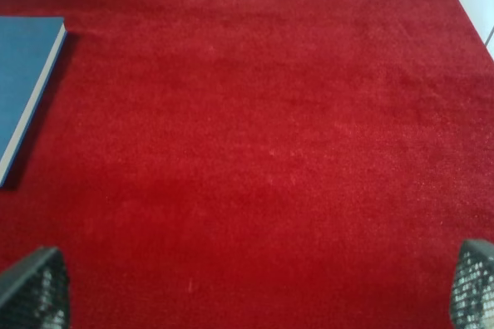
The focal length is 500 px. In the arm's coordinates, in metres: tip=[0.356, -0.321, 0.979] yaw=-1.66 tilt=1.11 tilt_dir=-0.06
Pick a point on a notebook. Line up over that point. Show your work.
Notebook: at (9, 84)
Going straight down, the gripper lands: below the image
Error right in the image ≈ -0.230 m
Error up in the image ≈ 0.304 m
Image right, in the arm's axes = (cos(yaw), sin(yaw)) = (cos(-1.66), sin(-1.66)) = (-0.089, -0.996)
Image up, in the arm's axes = (-sin(yaw), cos(yaw)) = (0.996, -0.089)
Move = error right × image right + error up × image up = -0.230 × (-0.089, -0.996) + 0.304 × (0.996, -0.089) = (0.323, 0.202) m
Target = tip + move = (0.356, -0.321) + (0.323, 0.202) = (0.679, -0.119) m
Distance to move = √(0.323² + 0.202²) = 0.381 m
Already lined up (within 0.02 m)? 0.381 ≥ 0.02, so no
